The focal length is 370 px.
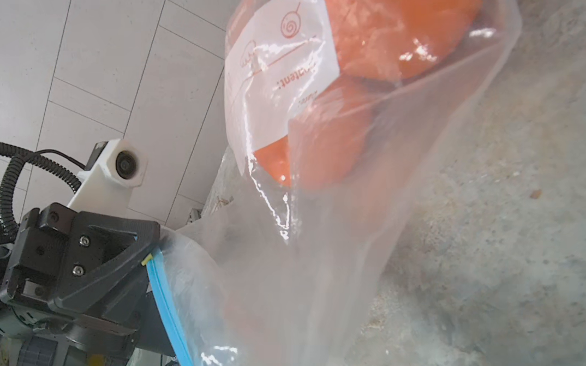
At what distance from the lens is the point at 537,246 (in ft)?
0.462

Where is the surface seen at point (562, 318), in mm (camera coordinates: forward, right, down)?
(125, 83, 40)

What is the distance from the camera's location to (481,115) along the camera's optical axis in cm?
18.3

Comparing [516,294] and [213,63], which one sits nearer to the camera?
[516,294]

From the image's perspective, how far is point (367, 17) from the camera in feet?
0.615

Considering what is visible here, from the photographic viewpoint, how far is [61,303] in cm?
21.8

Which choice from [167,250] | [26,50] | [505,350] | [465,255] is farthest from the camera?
[26,50]

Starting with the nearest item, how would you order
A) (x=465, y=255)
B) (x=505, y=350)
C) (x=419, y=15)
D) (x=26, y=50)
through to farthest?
(x=505, y=350) → (x=465, y=255) → (x=419, y=15) → (x=26, y=50)

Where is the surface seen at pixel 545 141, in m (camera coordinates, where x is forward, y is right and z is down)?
(0.155, 0.091, -0.013)

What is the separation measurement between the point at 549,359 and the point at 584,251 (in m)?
0.033

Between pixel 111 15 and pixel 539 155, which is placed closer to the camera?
pixel 539 155

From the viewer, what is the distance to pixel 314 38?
0.196m

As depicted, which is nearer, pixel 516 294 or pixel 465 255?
pixel 516 294

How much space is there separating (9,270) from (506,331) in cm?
27.8

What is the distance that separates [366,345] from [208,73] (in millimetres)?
559

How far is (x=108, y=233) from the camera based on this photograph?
0.804 ft

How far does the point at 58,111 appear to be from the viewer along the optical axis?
0.596 meters

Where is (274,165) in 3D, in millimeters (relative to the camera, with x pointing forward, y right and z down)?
(217, -13, -8)

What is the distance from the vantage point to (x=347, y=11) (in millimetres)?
188

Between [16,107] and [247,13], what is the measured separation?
0.564 metres

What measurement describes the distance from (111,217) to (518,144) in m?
0.235

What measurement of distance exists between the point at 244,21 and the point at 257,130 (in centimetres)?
6.1

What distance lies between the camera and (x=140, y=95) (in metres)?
0.628
